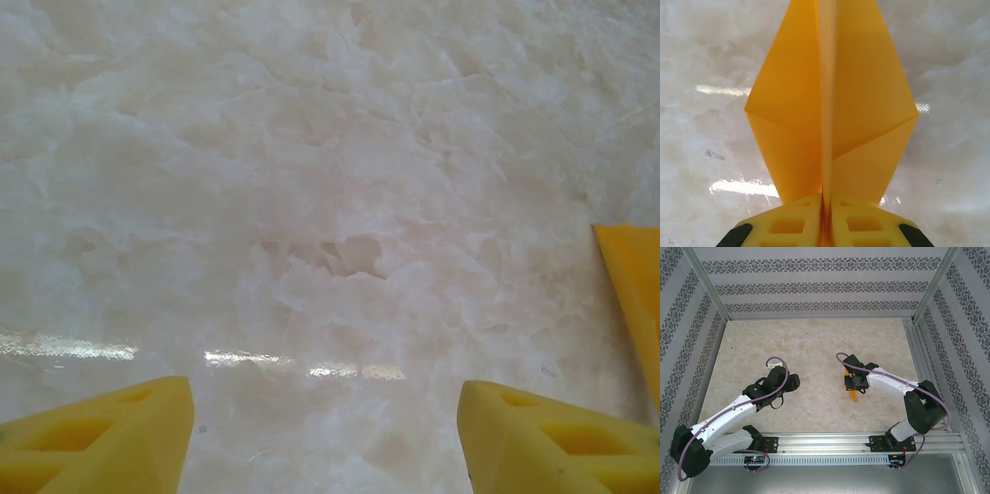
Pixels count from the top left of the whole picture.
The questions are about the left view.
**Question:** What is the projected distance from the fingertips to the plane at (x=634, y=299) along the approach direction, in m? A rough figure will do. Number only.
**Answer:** 0.18

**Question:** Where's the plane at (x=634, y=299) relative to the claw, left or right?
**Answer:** right

